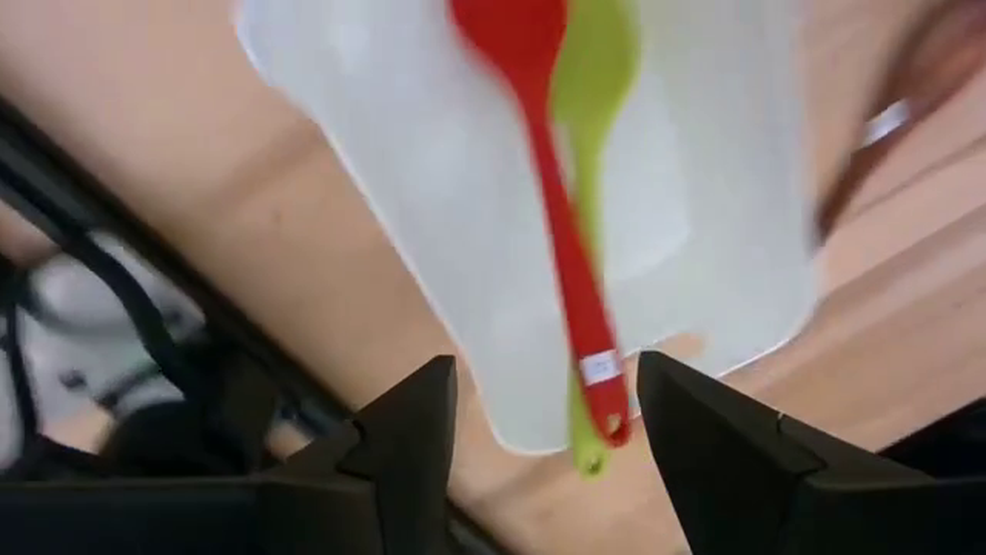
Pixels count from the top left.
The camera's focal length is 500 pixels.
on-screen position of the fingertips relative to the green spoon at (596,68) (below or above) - below
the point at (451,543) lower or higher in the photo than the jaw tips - lower
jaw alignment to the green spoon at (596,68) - right: 2.9 centimetres / up: 6.8 centimetres
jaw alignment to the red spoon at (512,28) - left: 0.5 centimetres / up: 8.1 centimetres
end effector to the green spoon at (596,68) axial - 11.5 centimetres
